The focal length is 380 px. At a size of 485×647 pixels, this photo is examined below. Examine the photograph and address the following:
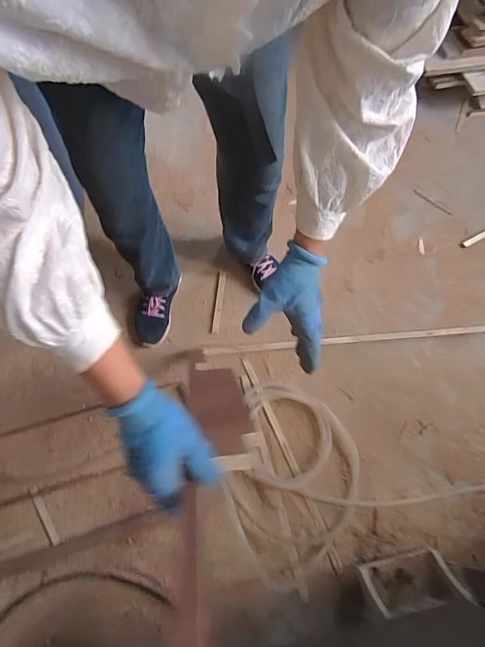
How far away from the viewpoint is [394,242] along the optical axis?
127.7cm

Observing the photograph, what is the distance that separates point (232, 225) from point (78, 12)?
29.42 inches

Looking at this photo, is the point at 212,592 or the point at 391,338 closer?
the point at 212,592

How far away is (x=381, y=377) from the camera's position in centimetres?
109.9

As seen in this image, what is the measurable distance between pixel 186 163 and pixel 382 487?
1152 mm

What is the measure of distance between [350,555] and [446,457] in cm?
35.3

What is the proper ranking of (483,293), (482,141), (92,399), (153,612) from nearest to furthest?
(153,612), (92,399), (483,293), (482,141)

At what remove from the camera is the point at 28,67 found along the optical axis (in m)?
0.21

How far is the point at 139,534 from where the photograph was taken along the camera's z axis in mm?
915

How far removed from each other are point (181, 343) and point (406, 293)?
705 mm

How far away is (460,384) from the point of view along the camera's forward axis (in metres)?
1.10

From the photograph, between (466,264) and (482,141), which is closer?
(466,264)

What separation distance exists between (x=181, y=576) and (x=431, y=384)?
2.642 ft

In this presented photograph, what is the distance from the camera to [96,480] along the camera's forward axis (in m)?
0.95

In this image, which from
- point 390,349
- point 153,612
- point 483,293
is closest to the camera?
point 153,612

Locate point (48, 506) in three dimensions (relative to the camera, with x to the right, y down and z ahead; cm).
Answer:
(-47.8, 44.2, 92.3)

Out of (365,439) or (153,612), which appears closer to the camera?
(153,612)

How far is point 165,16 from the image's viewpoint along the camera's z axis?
0.739 feet

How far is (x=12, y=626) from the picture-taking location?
0.84m

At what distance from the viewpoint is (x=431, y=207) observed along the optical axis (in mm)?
1370

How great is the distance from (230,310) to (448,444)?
677 millimetres

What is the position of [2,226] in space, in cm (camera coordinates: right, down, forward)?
(-19.3, -7.8, 28.7)

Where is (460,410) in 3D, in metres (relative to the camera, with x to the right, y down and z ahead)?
(0.579, 0.228, 1.077)
